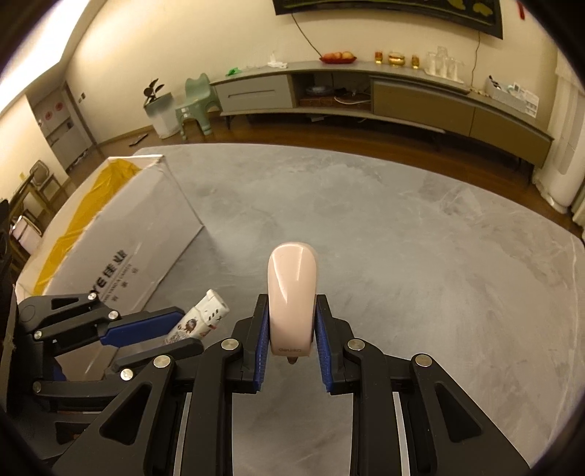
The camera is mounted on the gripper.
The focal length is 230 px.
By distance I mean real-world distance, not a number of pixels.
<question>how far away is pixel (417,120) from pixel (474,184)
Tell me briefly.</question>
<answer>Pixel (474,184) and pixel (417,120) are 457 mm apart.</answer>
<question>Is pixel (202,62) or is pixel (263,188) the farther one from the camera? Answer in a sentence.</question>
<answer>Measured from the camera, the farther of pixel (202,62) and pixel (263,188) is pixel (202,62).</answer>
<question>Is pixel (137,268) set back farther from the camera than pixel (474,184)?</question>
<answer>no</answer>
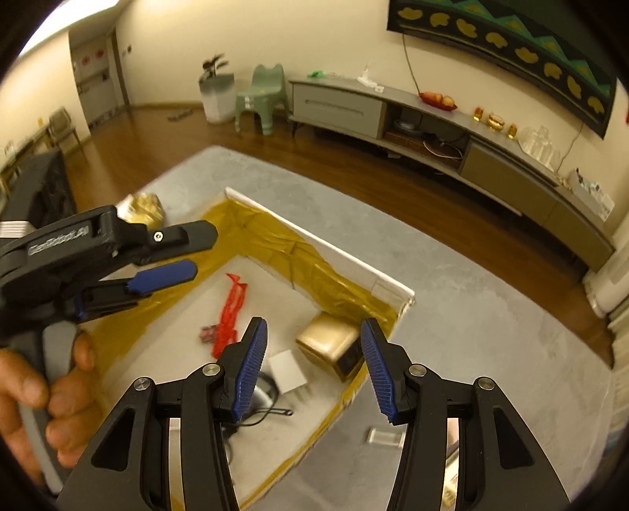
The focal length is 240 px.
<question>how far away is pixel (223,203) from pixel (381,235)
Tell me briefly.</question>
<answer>Pixel (381,235) and pixel (223,203) are 241 mm apart.</answer>
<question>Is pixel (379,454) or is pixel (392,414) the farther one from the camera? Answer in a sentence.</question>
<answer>Measured from the camera, the farther of pixel (379,454) and pixel (392,414) is pixel (379,454).</answer>
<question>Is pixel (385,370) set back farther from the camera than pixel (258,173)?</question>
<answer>no</answer>
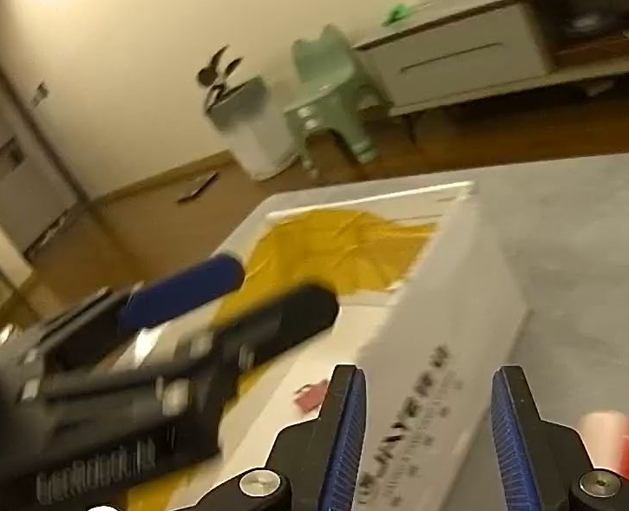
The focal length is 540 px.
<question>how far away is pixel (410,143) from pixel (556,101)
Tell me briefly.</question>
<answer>Pixel (556,101) and pixel (410,143) are 580 mm apart.</answer>
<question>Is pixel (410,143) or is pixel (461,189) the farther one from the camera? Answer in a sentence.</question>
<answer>Measured from the camera, the farther of pixel (410,143) and pixel (461,189) is pixel (410,143).</answer>
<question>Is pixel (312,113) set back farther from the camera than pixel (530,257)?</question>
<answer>yes</answer>
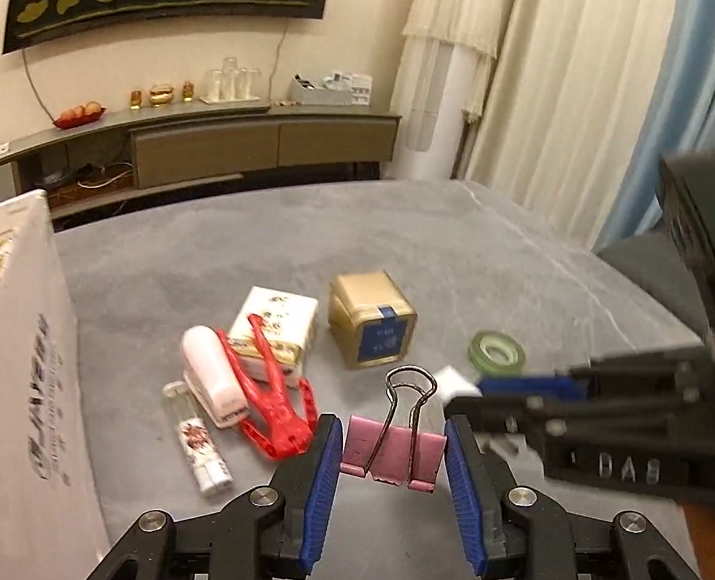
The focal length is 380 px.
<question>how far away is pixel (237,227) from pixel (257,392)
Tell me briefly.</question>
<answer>Pixel (257,392) and pixel (237,227) are 272 mm apart.</answer>
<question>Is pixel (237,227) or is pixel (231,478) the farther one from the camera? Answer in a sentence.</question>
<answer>Measured from the camera, the farther of pixel (237,227) and pixel (231,478) is pixel (237,227).</answer>
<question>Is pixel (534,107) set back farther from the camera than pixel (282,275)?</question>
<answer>yes</answer>
